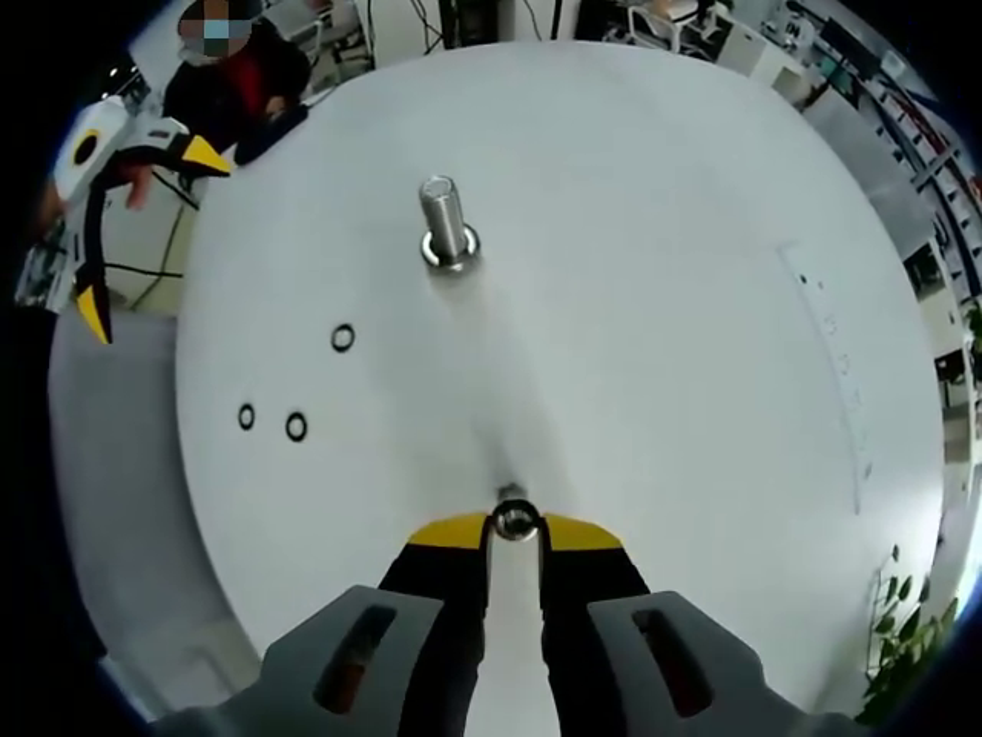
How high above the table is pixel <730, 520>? ~0.0 cm
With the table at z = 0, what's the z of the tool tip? ~4.3 cm
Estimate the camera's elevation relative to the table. ~17.9 cm
